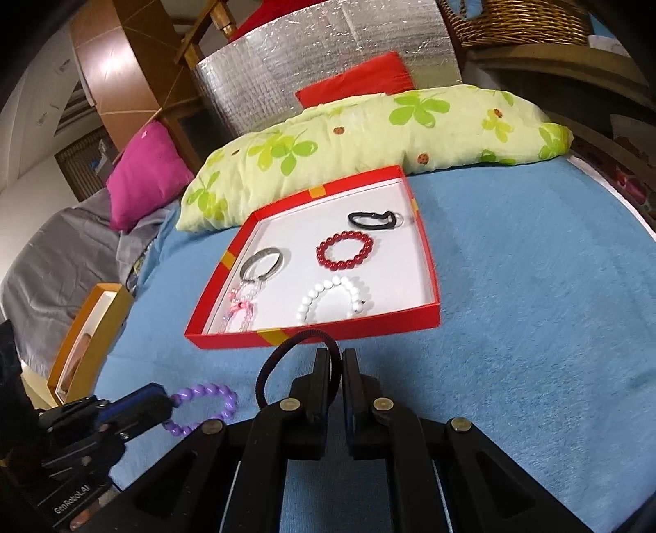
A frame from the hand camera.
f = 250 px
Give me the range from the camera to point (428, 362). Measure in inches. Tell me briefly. Depth: 6.7 inches.
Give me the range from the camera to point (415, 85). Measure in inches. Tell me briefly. Depth: 25.2 inches.
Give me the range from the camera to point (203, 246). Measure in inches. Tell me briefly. Depth: 19.9 inches.
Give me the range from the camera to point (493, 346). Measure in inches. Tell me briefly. Depth: 6.2 inches.
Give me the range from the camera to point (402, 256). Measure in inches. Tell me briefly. Depth: 9.8 inches.
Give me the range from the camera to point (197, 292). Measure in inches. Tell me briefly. Depth: 14.7 inches.
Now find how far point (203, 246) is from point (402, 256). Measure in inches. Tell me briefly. About 17.6 inches.
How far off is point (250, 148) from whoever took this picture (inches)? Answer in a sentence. It's 17.2 inches away.
